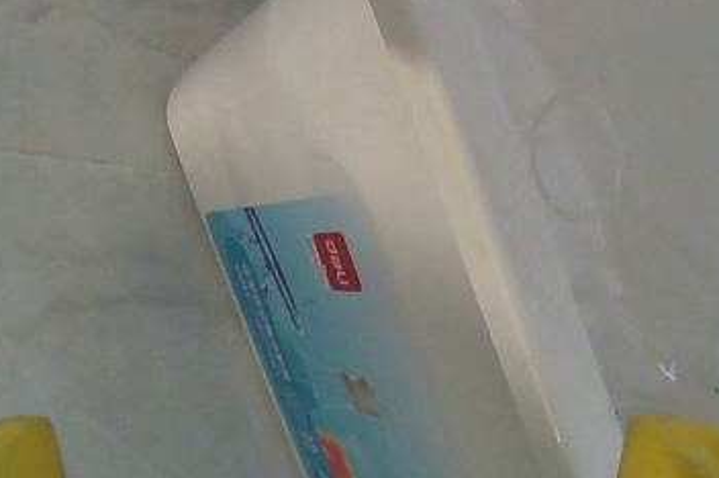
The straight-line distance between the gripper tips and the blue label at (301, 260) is 12.3 cm.
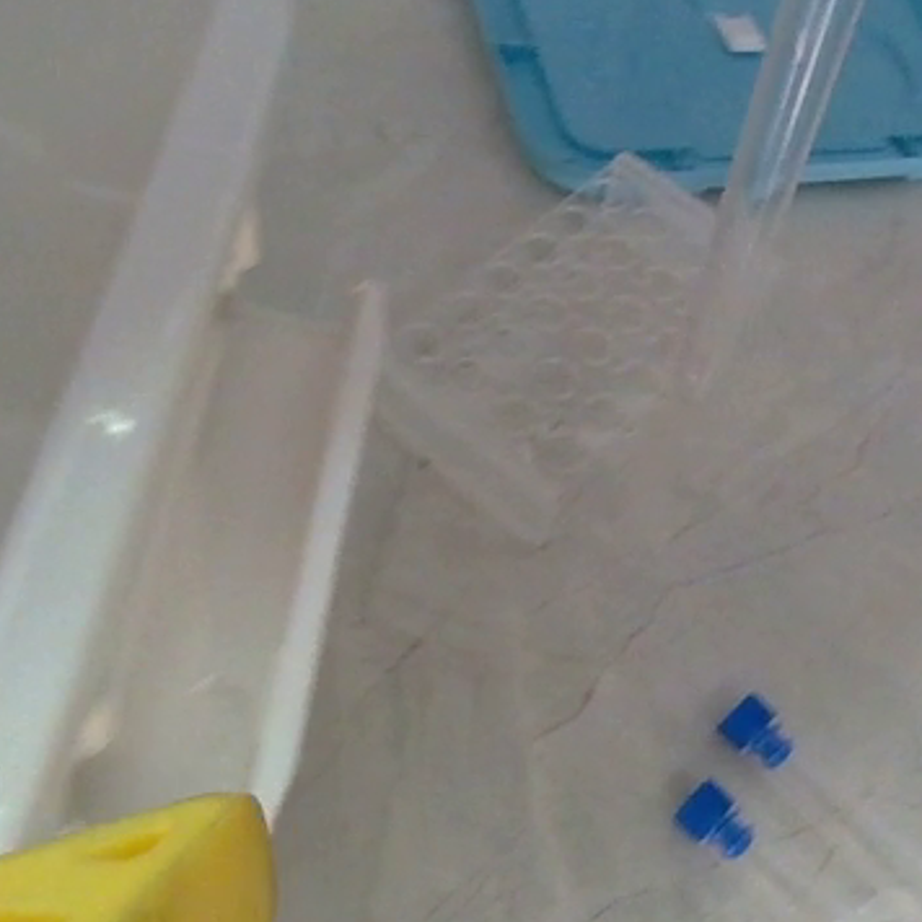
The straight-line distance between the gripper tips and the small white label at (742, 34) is 44.9 cm.
